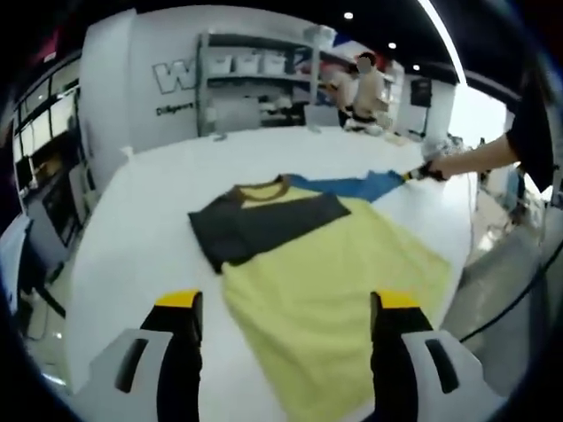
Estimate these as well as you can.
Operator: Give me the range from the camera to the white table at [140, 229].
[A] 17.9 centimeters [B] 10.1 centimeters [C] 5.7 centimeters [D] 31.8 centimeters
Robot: D
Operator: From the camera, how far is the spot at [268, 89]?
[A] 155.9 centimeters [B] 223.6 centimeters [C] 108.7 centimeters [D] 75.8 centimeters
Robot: B
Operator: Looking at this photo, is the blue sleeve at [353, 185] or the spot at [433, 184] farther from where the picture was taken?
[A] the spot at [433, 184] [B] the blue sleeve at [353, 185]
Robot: A
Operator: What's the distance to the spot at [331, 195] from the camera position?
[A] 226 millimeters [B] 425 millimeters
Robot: B
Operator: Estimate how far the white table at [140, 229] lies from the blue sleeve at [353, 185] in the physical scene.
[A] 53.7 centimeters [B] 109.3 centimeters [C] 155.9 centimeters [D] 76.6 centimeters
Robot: A
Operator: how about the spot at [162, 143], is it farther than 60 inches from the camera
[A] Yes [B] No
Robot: A
